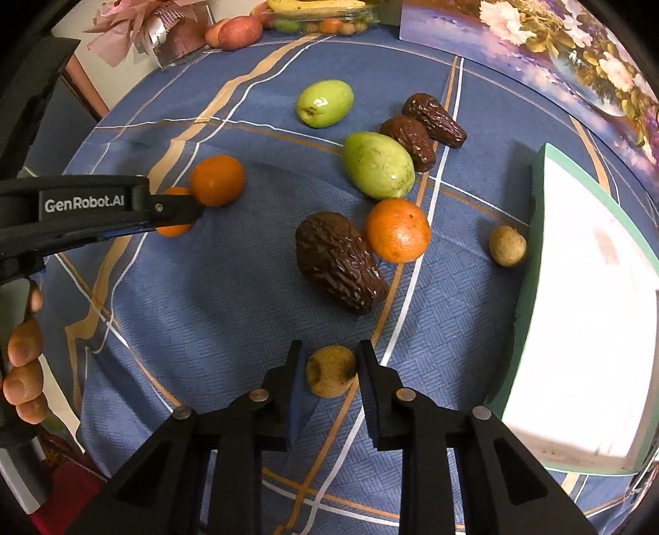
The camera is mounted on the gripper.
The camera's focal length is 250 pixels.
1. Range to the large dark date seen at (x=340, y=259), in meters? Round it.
Around 0.11 meters.
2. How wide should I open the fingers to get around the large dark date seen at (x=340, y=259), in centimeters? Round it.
Around 3 centimeters.
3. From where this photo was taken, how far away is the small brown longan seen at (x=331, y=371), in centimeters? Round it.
Around 11 centimeters.
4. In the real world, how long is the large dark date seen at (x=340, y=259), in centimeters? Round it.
Around 5 centimeters.
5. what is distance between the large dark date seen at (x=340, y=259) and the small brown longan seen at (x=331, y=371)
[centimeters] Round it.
Around 5 centimeters.
